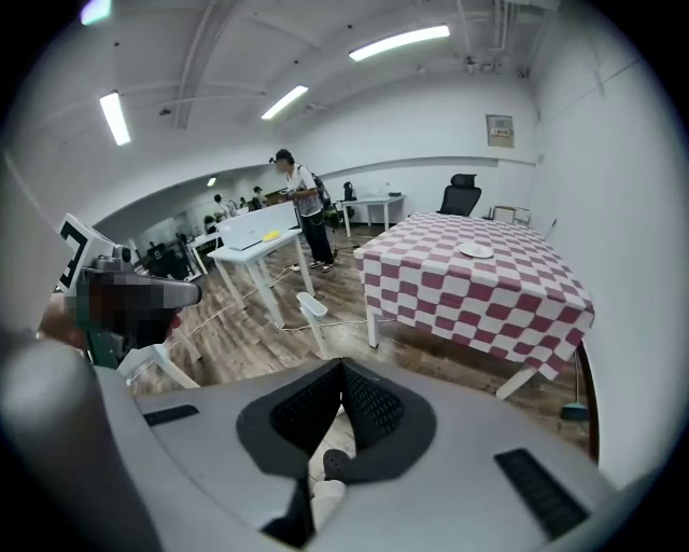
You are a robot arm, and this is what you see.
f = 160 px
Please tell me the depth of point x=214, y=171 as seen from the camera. 8.8 ft
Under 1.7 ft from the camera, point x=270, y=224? nope
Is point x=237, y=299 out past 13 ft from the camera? nope
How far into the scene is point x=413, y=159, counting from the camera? 8.3 ft
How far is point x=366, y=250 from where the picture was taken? 2.4 ft
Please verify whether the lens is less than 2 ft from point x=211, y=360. nope
